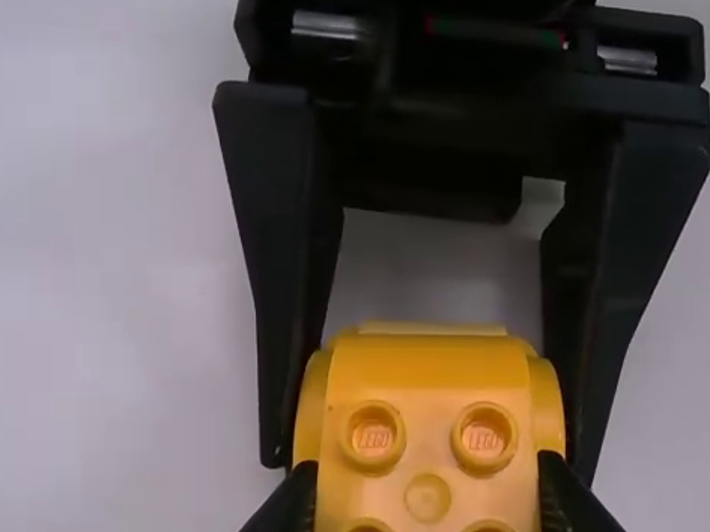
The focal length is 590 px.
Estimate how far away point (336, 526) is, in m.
0.082
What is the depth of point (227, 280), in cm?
17.0
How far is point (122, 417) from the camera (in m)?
0.147
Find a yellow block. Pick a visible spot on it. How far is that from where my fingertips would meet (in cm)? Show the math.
Where the fingertips would meet: at (428, 490), depth ≈ 9.5 cm
Yellow block: at (423, 423), depth ≈ 8.9 cm
Ahead = object depth − fingertip depth = 8.9 − 9.5 = -0.6 cm
Right of the fingertips ≈ -0.1 cm
Down from the fingertips ≈ -1.2 cm
Distance = √(ahead² + right² + down²) = √((-0.6)² + (-0.1)² + (-1.2)²) = 1.3 cm
